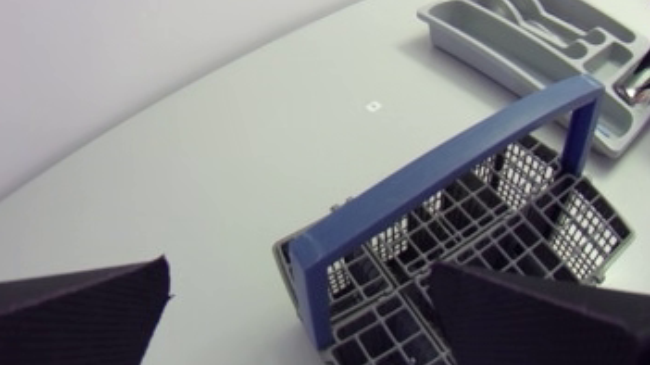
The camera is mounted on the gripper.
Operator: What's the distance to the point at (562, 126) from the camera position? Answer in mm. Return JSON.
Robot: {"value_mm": 464}
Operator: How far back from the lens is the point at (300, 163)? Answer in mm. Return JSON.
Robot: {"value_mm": 497}
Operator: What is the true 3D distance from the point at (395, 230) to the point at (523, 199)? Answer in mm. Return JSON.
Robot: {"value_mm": 95}
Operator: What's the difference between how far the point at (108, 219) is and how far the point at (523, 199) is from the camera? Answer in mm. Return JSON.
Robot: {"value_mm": 213}
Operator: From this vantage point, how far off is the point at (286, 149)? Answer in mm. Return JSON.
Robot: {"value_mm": 517}
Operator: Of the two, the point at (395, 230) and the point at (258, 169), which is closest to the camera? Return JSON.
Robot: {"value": "point at (395, 230)"}
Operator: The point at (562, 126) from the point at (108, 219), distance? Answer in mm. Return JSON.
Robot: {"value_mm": 586}
